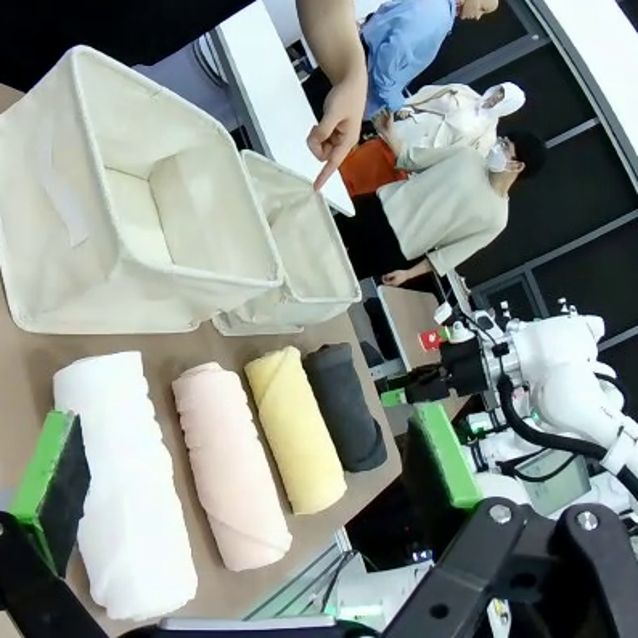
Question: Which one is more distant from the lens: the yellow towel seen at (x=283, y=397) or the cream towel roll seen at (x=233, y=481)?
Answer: Farther: the yellow towel

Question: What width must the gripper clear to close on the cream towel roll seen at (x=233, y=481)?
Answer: Something like 7 cm.

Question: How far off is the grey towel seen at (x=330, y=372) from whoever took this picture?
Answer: Maybe 87 cm.

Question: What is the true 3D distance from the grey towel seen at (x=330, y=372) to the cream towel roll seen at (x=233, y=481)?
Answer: I get 37 cm.

